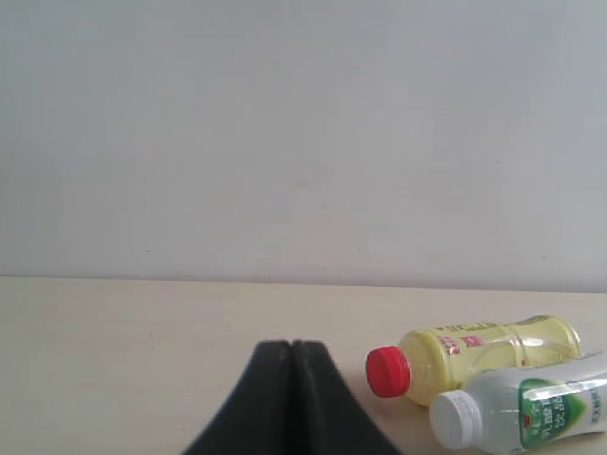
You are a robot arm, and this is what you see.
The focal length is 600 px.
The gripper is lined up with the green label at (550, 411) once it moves 7.5 in right and 8.4 in down.
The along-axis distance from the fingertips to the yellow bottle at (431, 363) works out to 12.5 in.
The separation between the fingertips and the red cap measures 15.3 in.
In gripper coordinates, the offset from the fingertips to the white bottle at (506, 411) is 6.1 in right, 8.1 in down and 10.3 in forward.
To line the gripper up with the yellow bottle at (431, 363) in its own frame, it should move 4.5 in right and 8.0 in down.
